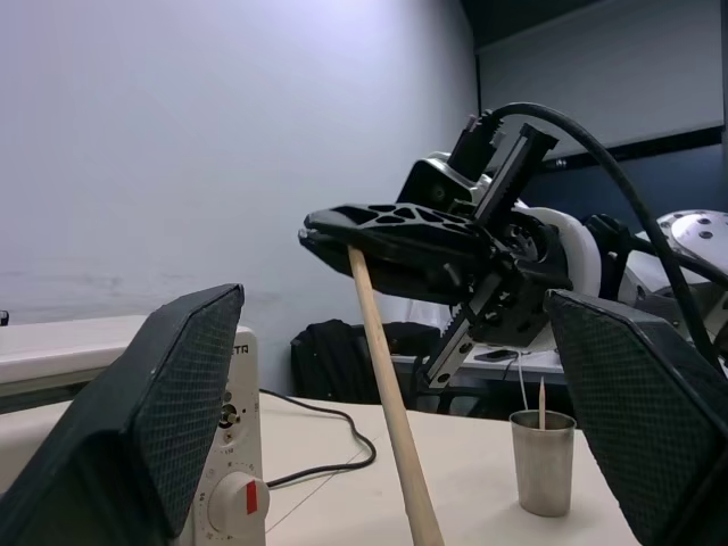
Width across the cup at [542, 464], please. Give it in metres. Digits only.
0.051
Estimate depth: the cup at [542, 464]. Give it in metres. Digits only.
0.412
